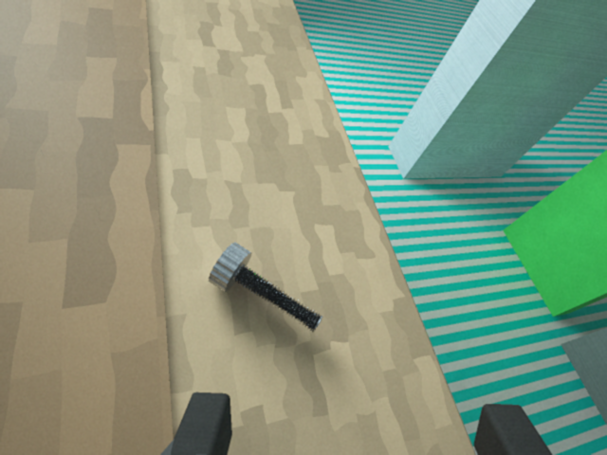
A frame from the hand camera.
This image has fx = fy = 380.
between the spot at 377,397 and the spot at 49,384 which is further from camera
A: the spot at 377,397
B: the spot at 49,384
A
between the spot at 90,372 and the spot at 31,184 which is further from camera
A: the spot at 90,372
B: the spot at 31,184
B
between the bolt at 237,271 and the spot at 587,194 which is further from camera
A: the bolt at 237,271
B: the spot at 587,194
B
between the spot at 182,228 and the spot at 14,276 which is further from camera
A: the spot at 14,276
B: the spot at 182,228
B
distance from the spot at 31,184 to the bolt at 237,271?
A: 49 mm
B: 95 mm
B
